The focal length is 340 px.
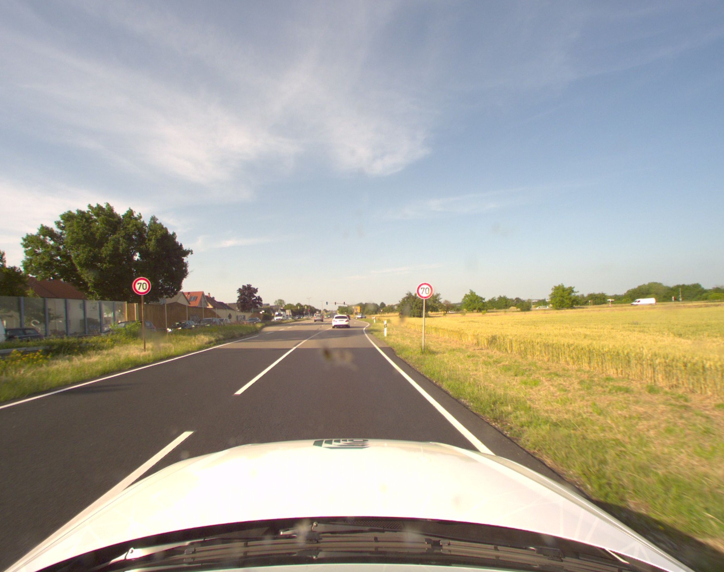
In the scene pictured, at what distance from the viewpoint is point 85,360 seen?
9.36 m

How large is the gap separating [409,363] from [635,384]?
5.28 metres

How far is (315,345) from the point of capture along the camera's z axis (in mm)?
16156

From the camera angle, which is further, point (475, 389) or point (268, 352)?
point (268, 352)

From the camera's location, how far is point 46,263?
32.8 metres

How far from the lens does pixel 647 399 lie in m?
5.87

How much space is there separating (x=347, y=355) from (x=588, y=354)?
283 inches

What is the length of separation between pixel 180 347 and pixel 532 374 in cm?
1300

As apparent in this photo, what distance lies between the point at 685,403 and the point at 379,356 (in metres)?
7.46

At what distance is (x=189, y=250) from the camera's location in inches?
1809

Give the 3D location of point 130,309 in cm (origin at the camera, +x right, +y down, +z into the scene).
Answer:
(-2470, 243, 3376)

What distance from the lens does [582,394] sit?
589 centimetres

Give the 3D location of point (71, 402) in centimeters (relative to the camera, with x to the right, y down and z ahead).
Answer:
(-516, 203, 544)

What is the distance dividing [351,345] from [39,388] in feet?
37.4

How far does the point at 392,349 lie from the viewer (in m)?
14.2

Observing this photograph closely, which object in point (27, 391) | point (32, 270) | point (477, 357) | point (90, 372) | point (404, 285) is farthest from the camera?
point (32, 270)

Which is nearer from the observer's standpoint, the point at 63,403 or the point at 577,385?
the point at 63,403

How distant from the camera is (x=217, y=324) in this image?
23.6 metres

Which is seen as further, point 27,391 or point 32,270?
point 32,270

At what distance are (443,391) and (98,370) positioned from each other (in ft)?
28.5

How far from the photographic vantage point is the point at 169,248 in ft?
125

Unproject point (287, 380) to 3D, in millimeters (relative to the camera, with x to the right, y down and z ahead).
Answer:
(-1732, 2158, 7499)

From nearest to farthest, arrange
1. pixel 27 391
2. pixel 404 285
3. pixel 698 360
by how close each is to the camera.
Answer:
pixel 27 391
pixel 698 360
pixel 404 285
